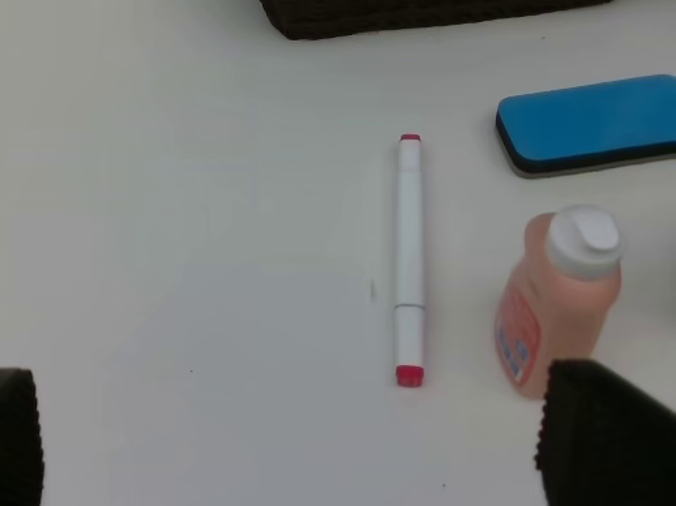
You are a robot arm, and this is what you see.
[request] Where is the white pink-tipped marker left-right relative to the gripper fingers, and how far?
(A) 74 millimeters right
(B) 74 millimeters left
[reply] A
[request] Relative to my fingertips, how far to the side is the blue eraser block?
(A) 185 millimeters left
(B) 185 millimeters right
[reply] B
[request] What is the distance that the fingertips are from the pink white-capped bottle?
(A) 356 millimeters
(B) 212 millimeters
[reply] B
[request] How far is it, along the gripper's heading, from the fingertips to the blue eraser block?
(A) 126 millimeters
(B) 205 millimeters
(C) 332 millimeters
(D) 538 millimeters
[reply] C
